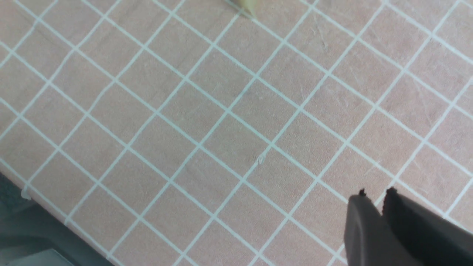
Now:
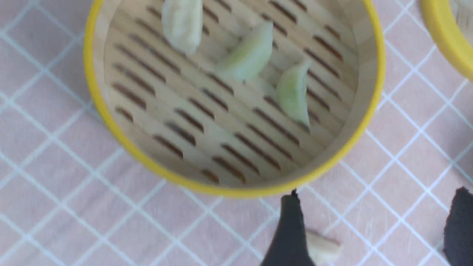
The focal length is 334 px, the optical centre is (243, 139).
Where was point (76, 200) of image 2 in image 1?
out of view
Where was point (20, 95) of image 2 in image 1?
out of view
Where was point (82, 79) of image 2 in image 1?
out of view
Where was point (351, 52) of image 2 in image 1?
out of view
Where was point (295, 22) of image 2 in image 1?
out of view
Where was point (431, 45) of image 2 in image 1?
out of view
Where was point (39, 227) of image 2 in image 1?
out of view
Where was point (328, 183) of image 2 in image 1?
out of view
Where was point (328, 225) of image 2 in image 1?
out of view
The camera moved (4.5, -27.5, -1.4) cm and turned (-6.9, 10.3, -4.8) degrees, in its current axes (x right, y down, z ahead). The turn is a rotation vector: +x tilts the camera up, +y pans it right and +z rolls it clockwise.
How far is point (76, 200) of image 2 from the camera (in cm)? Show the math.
Match in image 1: out of view, so can't triangulate
Depth by eye ≈ 29.2 cm
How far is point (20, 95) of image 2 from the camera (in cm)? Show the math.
Match in image 1: out of view, so can't triangulate
Depth by eye ≈ 28.7 cm
